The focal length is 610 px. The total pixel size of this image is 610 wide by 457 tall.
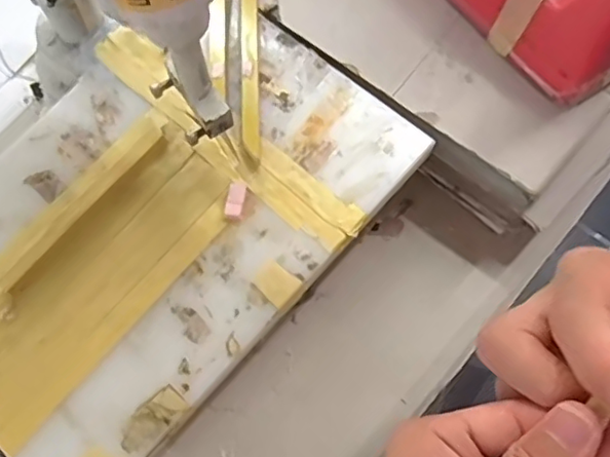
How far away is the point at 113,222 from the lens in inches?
14.12

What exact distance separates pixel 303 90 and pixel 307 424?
210 millimetres

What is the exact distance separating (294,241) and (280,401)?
0.11 m

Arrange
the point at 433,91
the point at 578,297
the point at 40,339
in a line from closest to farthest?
the point at 578,297, the point at 40,339, the point at 433,91

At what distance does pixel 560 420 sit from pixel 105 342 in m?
0.24

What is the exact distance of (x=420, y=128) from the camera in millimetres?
379

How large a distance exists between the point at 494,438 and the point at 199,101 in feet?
0.71

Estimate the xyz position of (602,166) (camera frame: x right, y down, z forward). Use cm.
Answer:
(19.9, -4.0, 43.3)

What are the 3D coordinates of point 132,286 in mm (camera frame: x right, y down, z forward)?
(-100, 34, 348)

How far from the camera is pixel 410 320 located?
406 mm

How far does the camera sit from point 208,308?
34.4cm

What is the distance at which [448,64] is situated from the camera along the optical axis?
39.2cm

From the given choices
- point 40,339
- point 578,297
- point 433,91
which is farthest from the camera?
point 433,91

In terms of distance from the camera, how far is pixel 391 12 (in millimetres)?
407

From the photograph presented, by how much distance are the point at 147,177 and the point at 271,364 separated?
5.60 inches

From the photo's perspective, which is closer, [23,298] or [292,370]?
[23,298]

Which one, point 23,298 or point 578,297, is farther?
point 23,298

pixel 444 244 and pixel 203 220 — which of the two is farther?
pixel 444 244

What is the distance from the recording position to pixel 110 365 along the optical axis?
0.33 metres

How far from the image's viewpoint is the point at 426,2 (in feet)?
1.34

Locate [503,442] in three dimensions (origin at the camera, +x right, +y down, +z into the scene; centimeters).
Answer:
(7.7, 8.3, 23.8)

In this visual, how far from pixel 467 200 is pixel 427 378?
12.0cm

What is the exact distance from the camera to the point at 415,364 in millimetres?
396
